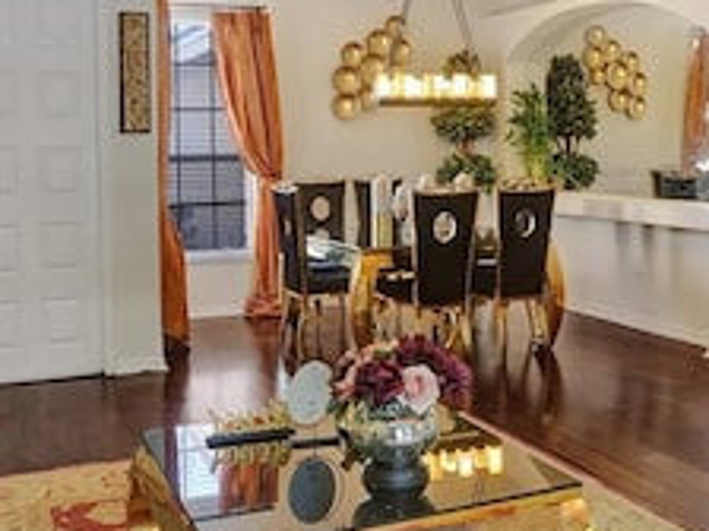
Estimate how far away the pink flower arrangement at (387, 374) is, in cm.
268.3
